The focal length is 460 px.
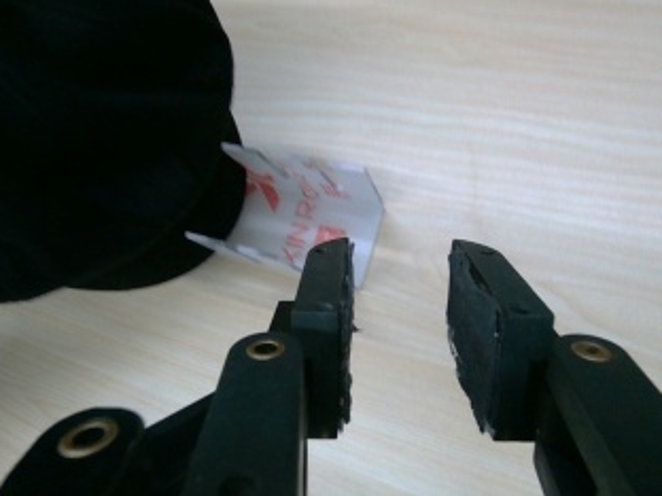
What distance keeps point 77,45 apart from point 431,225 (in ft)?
0.738

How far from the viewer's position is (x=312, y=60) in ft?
1.245

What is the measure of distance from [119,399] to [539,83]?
0.388 meters

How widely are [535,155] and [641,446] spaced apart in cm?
29.3

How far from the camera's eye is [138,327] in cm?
36.7

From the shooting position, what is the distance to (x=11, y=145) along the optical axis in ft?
0.619

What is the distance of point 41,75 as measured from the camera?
0.186 m

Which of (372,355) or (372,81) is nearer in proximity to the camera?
(372,355)

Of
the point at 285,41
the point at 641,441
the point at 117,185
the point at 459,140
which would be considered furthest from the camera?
the point at 285,41

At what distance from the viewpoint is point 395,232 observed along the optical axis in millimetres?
326

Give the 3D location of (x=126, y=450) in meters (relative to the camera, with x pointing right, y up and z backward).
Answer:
(-0.024, -0.024, -0.057)

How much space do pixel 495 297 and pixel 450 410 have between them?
23.5 centimetres

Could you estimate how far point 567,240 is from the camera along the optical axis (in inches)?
11.44

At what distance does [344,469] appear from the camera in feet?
0.980

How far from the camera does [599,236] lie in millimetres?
285

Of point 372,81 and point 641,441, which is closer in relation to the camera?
point 641,441

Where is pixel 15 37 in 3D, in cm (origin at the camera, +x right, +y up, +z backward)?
(-11.7, 7.9, -17.8)

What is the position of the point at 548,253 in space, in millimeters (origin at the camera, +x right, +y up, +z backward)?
(142, -3, -292)

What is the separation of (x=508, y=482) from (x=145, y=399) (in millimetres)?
259

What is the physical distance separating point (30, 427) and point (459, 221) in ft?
1.194

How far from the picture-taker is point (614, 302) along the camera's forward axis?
10.78 inches

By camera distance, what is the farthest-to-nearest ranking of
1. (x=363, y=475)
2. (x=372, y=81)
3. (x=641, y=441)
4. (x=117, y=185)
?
1. (x=372, y=81)
2. (x=363, y=475)
3. (x=117, y=185)
4. (x=641, y=441)

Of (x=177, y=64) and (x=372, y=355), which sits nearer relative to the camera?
(x=177, y=64)
